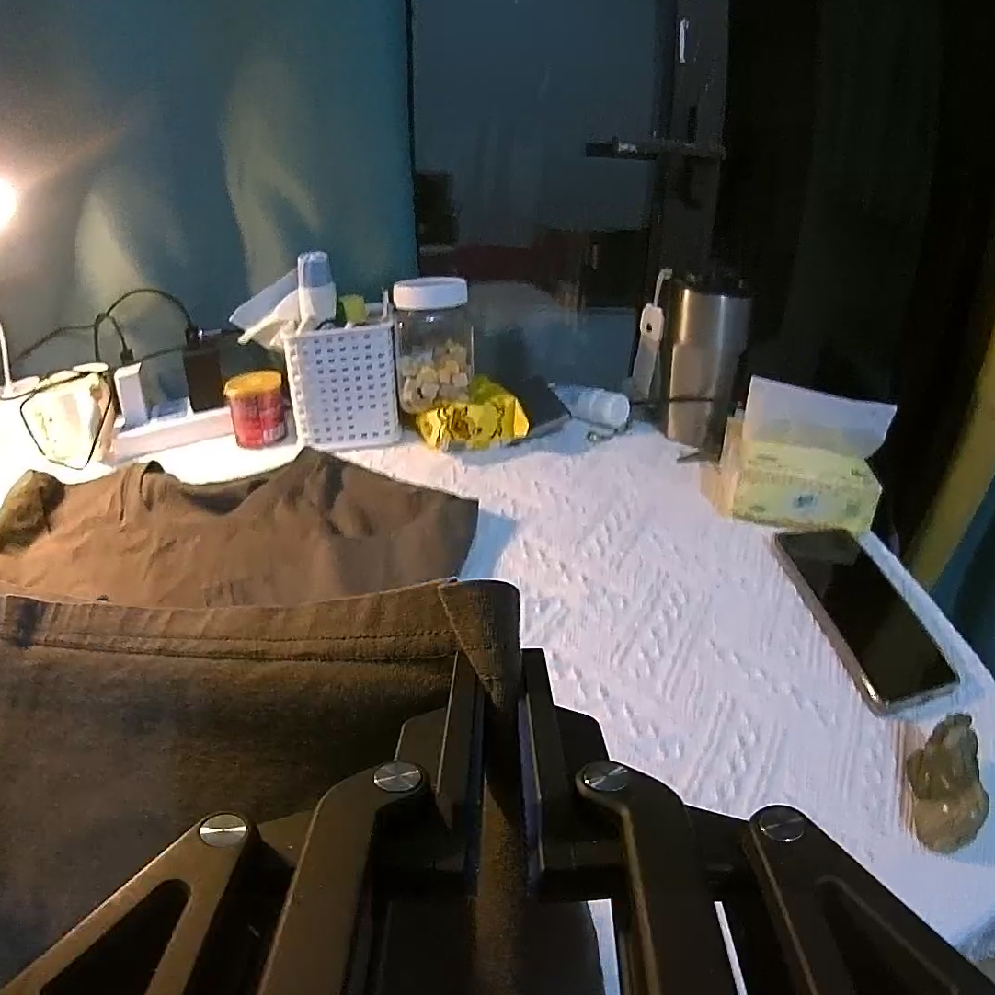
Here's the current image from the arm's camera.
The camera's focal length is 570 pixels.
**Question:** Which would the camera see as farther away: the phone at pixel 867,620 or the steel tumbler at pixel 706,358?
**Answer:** steel tumbler

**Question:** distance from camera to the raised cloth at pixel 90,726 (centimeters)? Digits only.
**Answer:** 12.8

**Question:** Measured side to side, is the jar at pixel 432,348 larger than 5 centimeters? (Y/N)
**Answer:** Y

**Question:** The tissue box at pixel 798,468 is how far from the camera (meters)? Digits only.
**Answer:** 0.374

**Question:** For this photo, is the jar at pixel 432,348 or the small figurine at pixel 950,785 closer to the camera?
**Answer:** small figurine

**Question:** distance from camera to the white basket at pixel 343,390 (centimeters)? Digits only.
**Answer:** 47.3

